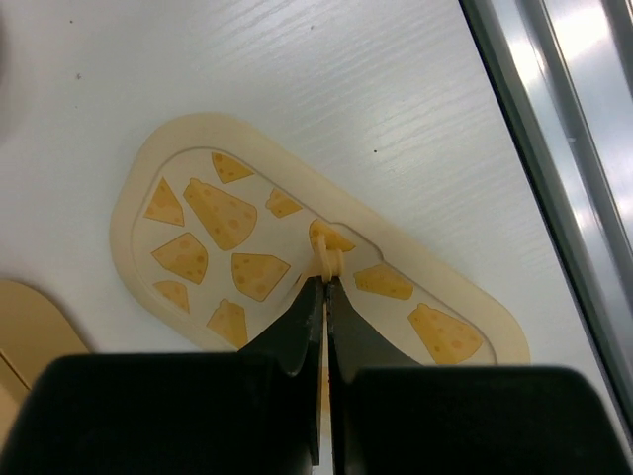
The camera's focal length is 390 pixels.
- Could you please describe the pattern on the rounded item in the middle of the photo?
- It is decorated with yellow-orange cheese wedges that have small holes.
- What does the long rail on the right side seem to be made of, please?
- It seems to be made of shiny, silvery metal.
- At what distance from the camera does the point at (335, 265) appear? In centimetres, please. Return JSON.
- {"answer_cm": 17.4}
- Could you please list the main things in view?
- Cream lid-like object, tan object, rail, dark gripper, white surface
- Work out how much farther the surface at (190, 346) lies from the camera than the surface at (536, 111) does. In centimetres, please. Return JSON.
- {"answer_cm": 2.9}
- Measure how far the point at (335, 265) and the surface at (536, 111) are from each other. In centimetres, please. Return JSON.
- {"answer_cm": 11.0}
